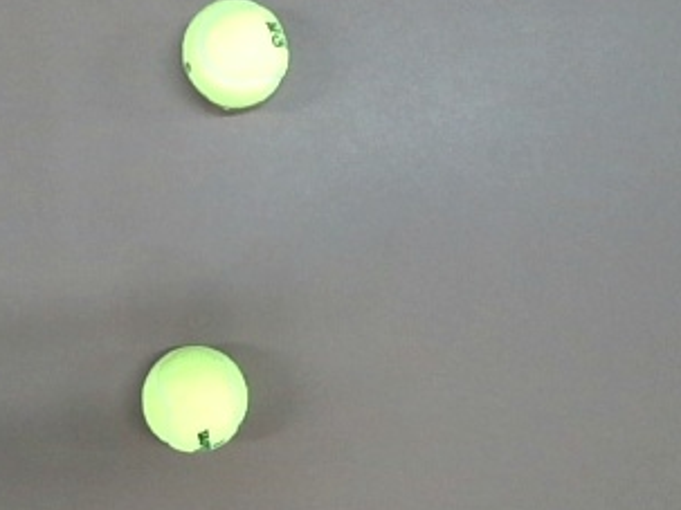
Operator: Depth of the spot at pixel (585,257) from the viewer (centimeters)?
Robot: 61.5 cm
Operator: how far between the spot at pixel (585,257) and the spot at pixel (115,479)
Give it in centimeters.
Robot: 35.9 cm
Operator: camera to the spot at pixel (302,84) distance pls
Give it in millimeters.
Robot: 586 mm
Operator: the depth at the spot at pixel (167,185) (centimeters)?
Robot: 58.3 cm
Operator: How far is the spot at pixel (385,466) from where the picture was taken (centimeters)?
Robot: 61.4 cm
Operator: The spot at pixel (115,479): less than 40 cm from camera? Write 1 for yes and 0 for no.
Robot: 0
